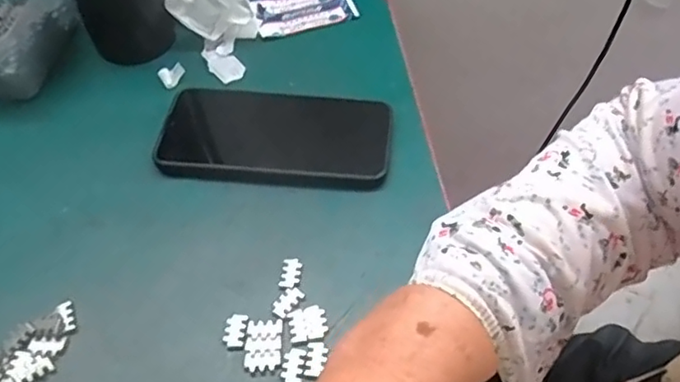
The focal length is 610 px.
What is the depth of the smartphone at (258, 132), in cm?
44.2
